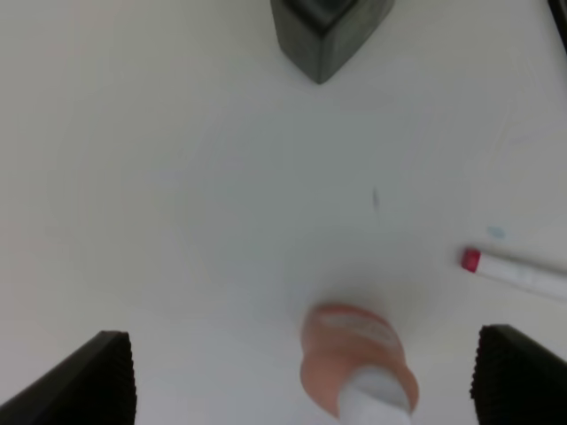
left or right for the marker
Right

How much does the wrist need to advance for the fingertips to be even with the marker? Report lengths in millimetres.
157mm

